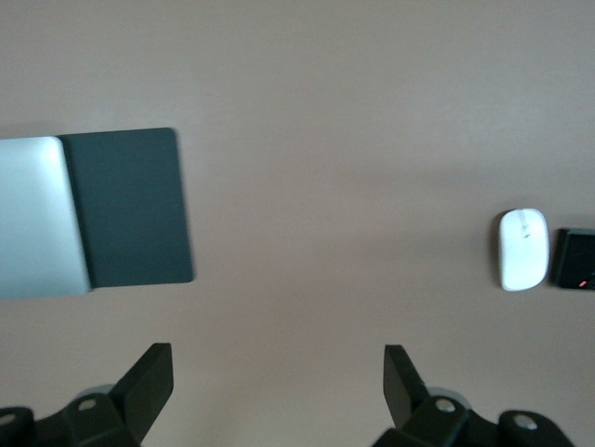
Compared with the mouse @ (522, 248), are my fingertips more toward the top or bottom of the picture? bottom
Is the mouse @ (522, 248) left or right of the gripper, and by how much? right 302mm
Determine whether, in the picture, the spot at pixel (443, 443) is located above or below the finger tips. below
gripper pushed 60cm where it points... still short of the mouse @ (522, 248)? no
